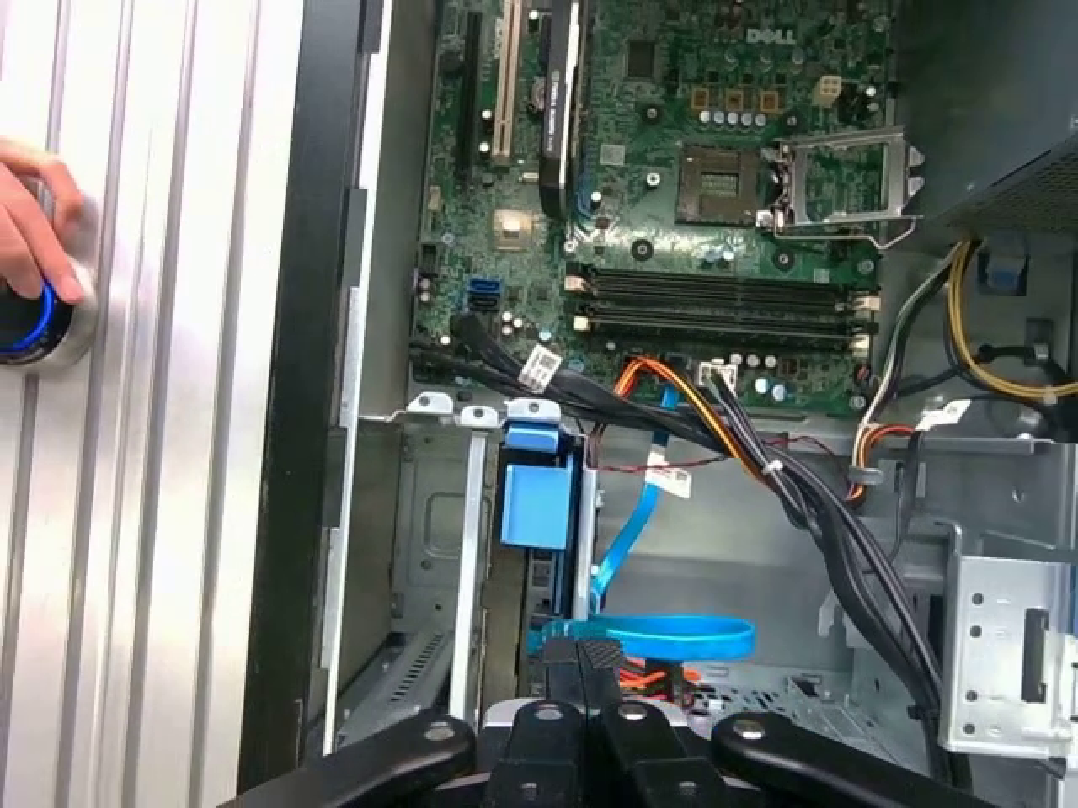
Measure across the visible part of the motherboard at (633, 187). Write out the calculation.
Actual size ≈ 24.3 cm
Edges: (429, 168), (900, 213)
Size in pixels = √((900 - 429)² + (213 - 168)²) = 473 px
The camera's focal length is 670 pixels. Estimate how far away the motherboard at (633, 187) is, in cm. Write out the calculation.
Depth = focal length · actual size / size in pixels = 670 · 24.3 / 473 = 34.4 cm
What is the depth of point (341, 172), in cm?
20.6
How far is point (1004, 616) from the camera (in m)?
0.204
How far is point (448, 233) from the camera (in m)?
0.362
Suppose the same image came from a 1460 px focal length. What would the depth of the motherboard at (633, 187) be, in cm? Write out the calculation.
Depth = focal length · actual size / size in pixels = 1460 · 24.3 / 473 = 75.0 cm
